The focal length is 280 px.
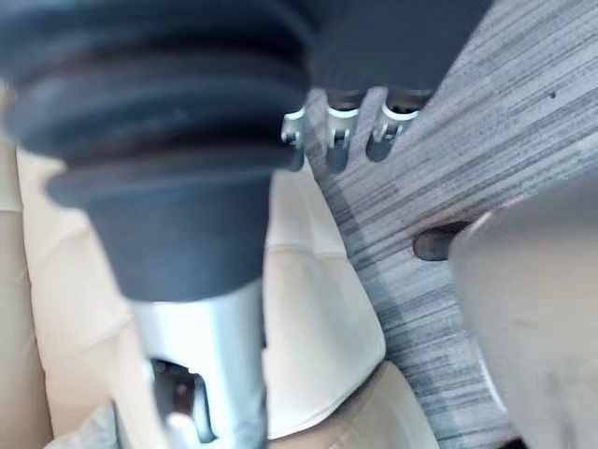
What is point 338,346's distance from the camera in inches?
12.86

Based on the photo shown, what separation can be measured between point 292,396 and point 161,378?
0.853 feet

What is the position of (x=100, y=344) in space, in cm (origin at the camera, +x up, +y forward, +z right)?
(-17.4, 45.0, -30.6)

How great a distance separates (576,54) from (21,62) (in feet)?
2.35

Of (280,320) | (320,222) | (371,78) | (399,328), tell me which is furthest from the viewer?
(399,328)

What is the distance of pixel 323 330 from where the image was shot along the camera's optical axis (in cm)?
31.7

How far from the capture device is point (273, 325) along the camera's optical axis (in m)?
0.30

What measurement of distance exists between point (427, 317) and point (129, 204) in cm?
59.5

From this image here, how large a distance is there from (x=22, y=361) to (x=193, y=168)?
790mm

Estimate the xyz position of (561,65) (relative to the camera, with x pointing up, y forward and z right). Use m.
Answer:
(0.288, 0.461, 0.457)

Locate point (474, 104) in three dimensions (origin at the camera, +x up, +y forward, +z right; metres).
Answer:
(0.246, 0.522, 0.342)

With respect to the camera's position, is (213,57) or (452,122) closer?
(213,57)

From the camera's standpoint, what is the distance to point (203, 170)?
0.148 ft

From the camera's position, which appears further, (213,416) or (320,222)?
(320,222)

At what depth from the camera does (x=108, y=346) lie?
17.22 inches

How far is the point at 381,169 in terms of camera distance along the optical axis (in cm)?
60.0

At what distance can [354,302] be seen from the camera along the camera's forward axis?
16.66 inches

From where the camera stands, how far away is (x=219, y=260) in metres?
0.06

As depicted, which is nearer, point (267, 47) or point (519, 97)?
point (267, 47)

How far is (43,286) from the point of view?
58.5cm

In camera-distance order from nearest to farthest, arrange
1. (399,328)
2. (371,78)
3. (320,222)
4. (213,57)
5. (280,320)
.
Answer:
(213,57), (371,78), (280,320), (320,222), (399,328)

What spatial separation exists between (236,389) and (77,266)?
58.0 cm

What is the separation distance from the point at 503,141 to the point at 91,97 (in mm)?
626
